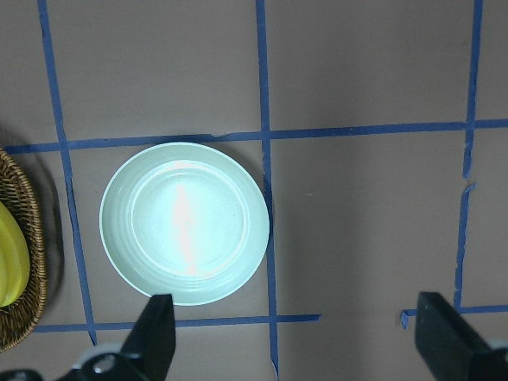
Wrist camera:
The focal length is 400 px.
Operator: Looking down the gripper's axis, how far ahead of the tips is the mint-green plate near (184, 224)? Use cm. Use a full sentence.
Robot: The along-axis distance from the fingertips to the mint-green plate near (184, 224) works out to 32.5 cm.
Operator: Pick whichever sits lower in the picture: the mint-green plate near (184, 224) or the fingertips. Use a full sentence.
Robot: The fingertips are lower in the picture.
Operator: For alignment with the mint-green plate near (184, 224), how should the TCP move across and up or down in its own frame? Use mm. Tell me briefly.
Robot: Move 117 mm to the left and 52 mm down.
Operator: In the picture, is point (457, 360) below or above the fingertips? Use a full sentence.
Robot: Point (457, 360) appears below the fingertips in the picture.
